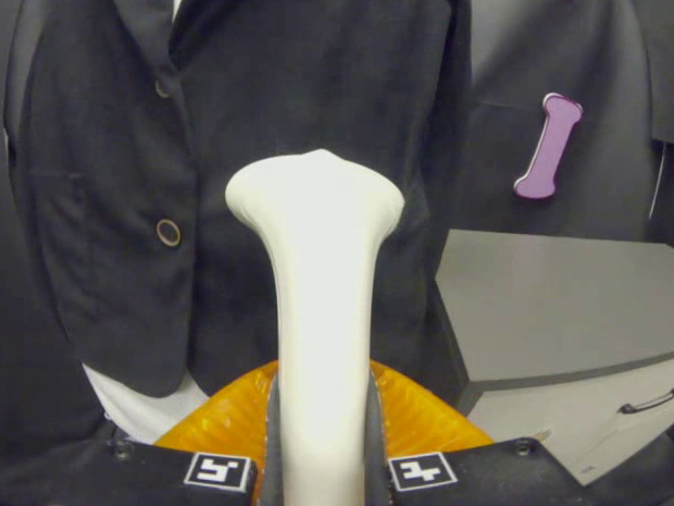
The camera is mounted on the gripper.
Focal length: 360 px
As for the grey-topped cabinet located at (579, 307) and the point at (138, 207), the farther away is the grey-topped cabinet located at (579, 307).
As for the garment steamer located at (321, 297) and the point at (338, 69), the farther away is the point at (338, 69).
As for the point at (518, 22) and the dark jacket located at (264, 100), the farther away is the point at (518, 22).
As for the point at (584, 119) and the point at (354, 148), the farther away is the point at (584, 119).
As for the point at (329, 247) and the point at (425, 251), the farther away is the point at (425, 251).
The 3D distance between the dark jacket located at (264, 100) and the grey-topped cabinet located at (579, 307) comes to 0.36 metres.
